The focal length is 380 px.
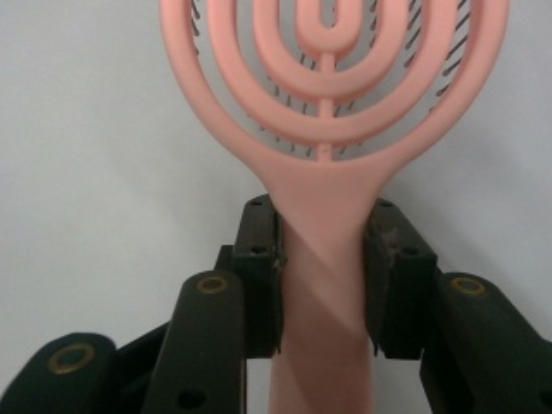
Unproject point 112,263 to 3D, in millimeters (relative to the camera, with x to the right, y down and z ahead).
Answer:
(-61, 21, 141)

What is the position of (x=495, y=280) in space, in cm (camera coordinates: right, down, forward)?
(8.0, 2.7, 13.5)

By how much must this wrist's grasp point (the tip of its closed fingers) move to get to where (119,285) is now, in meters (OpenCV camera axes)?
(-0.068, 0.023, 0.027)

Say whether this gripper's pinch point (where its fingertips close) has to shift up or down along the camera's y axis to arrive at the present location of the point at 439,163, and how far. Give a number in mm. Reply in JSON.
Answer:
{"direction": "up", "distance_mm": 24}

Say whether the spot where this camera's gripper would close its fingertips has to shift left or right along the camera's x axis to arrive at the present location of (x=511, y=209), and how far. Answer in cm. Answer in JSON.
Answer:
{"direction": "right", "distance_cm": 7.9}

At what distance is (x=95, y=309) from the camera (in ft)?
0.450

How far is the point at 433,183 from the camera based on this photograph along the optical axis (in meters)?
0.144

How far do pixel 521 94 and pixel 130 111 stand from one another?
0.529 feet

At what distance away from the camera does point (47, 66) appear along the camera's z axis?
0.162 meters

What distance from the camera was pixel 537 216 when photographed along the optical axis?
0.459 ft

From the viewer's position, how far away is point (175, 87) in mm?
157

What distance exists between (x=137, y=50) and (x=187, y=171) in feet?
0.199

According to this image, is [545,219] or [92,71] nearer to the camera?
[545,219]

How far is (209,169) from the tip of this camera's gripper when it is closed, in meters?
0.055

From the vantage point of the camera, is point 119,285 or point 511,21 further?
point 511,21

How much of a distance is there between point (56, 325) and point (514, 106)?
197 millimetres

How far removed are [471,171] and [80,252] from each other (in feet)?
0.504

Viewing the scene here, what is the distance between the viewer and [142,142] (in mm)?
152

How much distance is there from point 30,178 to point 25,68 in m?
0.051

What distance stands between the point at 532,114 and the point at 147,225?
0.159 metres

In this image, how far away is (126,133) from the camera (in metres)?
0.153

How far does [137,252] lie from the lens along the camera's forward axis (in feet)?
0.465

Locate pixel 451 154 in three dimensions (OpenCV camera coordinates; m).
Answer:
(0.069, -0.021, 0.147)

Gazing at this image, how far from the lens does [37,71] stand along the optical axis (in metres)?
0.161
